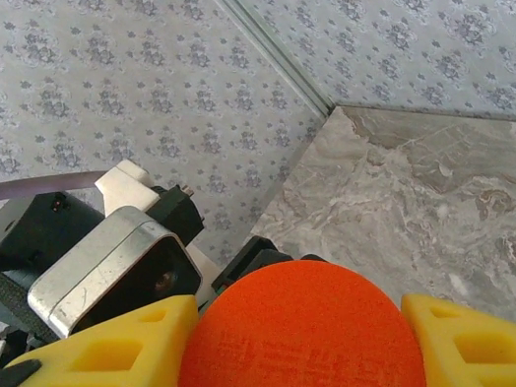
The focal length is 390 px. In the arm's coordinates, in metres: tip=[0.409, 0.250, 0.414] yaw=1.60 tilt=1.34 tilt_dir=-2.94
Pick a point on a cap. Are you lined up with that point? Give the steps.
Cap: pixel (301, 319)
Where the gripper would land if it went straight down: (297, 316)
Gap right in the picture ≈ 0.009 m
Gap up in the picture ≈ -0.007 m
Picture right, in the arm's axes = (cos(yaw), sin(yaw)) = (cos(1.60), sin(1.60)) = (-0.029, 1.000)
Picture up, in the arm's axes = (-sin(yaw), cos(yaw)) = (-1.000, -0.029)
Move = gap right · picture right + gap up · picture up = 0.009 · (-0.029, 1.000) + (-0.007) · (-1.000, -0.029) = (0.007, 0.009) m
New position = tip + move = (0.409, 0.250) + (0.007, 0.009) = (0.416, 0.259) m
Length of the move = √(0.007² + 0.009²) = 0.011 m
Lined up (within 0.02 m)? 0.011 < 0.02, so yes
